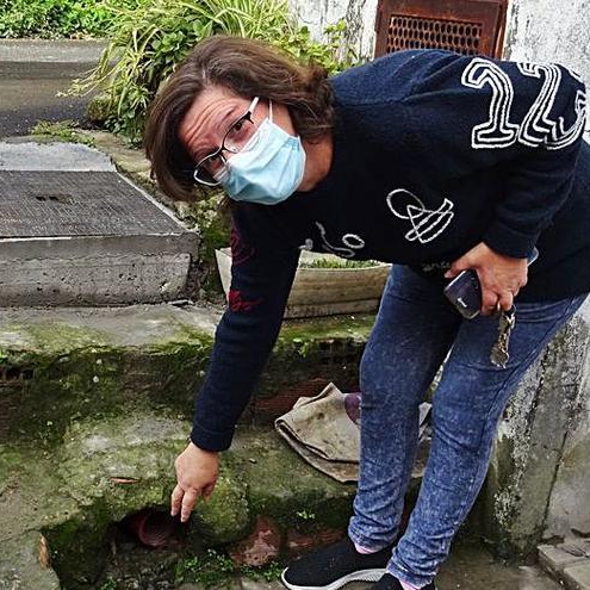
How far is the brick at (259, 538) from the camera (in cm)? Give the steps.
Opposite edges: (274, 521), (235, 565)
Real size ≈ 18.2 cm
Size in pixels = sqrt((274 - 235)^2 + (565 - 521)^2) = 59 px
Focal length ≈ 880 px
Distance from the camera = focal length * real size / size in pixels = 880 * 18.2 / 59 = 271.5 cm
